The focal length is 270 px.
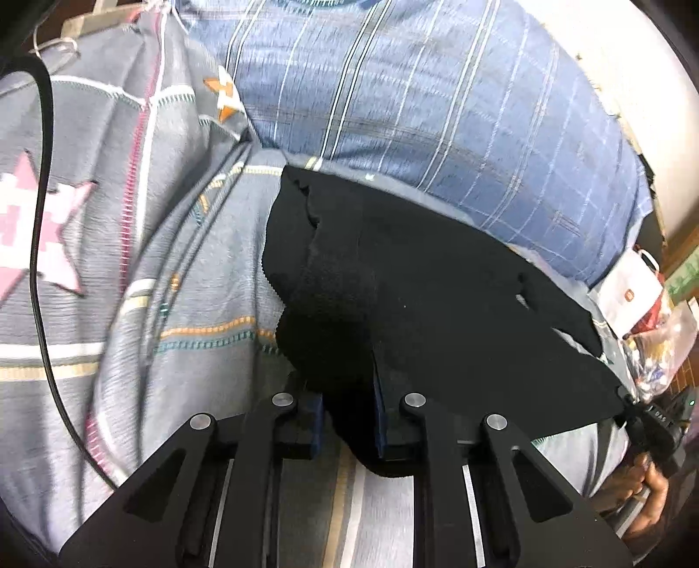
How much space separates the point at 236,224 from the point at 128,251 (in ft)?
0.323

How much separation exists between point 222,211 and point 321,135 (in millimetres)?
196

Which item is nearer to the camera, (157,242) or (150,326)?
(150,326)

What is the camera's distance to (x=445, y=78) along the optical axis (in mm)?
277

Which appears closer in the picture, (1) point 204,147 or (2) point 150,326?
(2) point 150,326

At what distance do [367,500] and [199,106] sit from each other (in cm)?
36.3

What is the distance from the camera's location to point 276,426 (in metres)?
0.069

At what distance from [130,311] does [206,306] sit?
0.053 meters

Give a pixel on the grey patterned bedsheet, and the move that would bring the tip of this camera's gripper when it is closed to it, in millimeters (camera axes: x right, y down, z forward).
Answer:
[184, 306], offset (-104, -22, 20)

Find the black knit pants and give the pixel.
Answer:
[428, 289]

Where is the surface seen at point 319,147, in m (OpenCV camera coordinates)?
(-0.037, -0.195, 0.340)

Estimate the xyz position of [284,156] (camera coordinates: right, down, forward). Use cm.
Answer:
(-8.1, -17.0, 31.7)

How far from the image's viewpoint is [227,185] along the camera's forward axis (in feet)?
0.754

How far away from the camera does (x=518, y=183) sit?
0.379 meters

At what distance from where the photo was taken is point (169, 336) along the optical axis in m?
0.135

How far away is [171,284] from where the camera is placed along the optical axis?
0.491 ft

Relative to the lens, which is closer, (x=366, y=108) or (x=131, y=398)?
(x=131, y=398)

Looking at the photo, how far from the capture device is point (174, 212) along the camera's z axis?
16.8 cm

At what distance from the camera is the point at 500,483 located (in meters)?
0.046
